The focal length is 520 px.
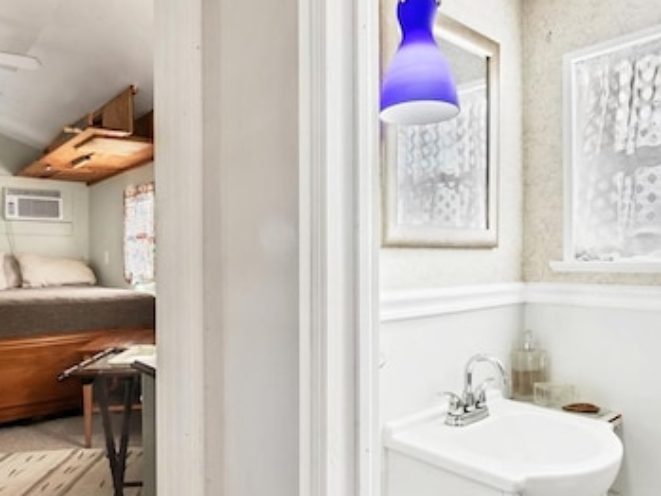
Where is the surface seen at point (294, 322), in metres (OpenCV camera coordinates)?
(-0.05, 0.10, 0.70)

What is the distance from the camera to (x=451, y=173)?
1.67m

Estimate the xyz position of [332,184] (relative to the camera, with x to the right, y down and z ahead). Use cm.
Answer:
(0, -8, 69)

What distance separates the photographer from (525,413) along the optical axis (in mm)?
1596

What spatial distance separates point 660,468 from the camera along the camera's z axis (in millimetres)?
1567

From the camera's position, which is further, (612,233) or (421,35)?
(612,233)

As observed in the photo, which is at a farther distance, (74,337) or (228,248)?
(74,337)

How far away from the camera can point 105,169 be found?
18.2 feet

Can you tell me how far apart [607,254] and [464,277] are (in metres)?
0.52

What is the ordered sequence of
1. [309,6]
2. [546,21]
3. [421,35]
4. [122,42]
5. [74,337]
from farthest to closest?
[74,337]
[122,42]
[546,21]
[421,35]
[309,6]

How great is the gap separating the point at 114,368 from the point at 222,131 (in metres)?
1.57

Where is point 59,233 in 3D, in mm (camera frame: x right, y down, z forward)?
(-3228, -160, 6380)

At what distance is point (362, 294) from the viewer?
2.33 feet

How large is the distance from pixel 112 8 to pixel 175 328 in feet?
8.35

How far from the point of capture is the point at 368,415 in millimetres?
717

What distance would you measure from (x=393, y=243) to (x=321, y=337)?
2.72 ft

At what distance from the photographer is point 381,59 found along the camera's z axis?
1463 mm

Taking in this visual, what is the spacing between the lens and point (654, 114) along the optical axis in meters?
1.66

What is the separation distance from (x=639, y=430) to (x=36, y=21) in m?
3.66

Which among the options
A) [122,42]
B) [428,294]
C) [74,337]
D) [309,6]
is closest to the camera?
[309,6]

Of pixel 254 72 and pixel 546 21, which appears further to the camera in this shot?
pixel 546 21

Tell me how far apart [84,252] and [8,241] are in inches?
30.9

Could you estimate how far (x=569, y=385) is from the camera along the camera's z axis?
70.0 inches
